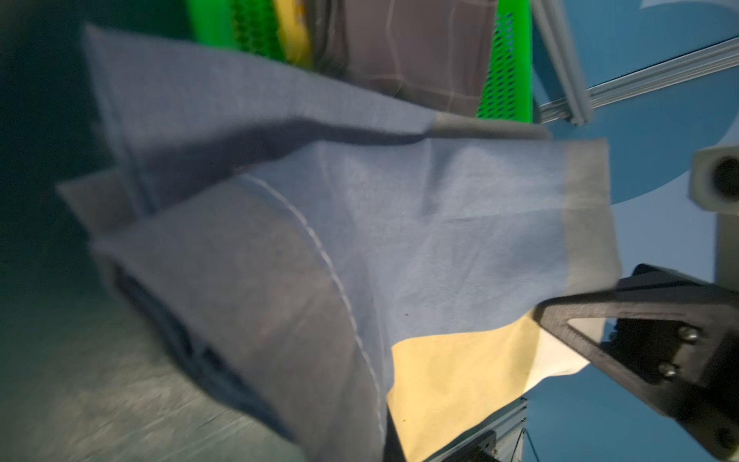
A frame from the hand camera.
**Who's farther from the camera here, the point at <659, 127> or the point at <119, 371>? Reply in plain English.**
That's the point at <659, 127>.

**distance from camera to the point at <520, 377>? No need to be exact. Reply in plain English.**
Its depth is about 17 centimetres.

**Which is nearer to the camera, would you say: the point at <567, 62> or the point at <562, 310>? Reply in plain English.**
The point at <562, 310> is closer to the camera.

**the depth at the point at <571, 71>? No need to be exact. Reply in plain English.**
Roughly 54 centimetres from the viewpoint.

**Tell me the distance from the viewpoint to the point at <360, 446>. No need to be exact. Reply in plain English.**
Maybe 6 centimetres.

**Between the point at <659, 127> and the point at <520, 377>, how far is it? No need to be exact. Reply in plain English.**
My estimate is 76 centimetres.

**How far apart are the point at <360, 446> and the point at <571, 71> in real space, point to point? No need to be exact. Reply in plain English.**
It comes to 74 centimetres.

